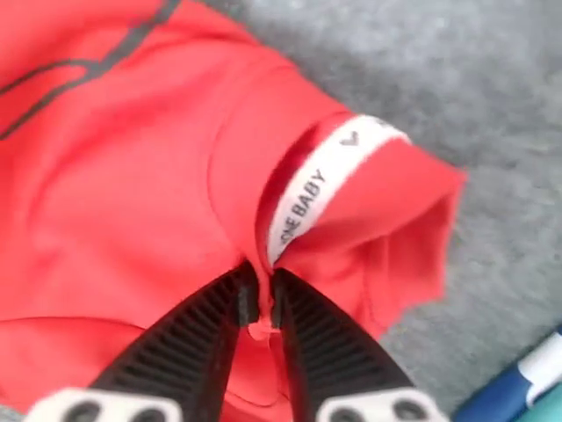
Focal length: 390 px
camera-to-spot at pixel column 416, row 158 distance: 113 mm
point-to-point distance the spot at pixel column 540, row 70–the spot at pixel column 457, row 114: 24 mm
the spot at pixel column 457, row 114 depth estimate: 117 mm
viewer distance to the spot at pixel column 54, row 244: 141 mm
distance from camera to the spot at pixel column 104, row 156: 127 mm
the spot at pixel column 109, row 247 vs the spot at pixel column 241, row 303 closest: the spot at pixel column 241, row 303
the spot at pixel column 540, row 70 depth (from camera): 110 mm
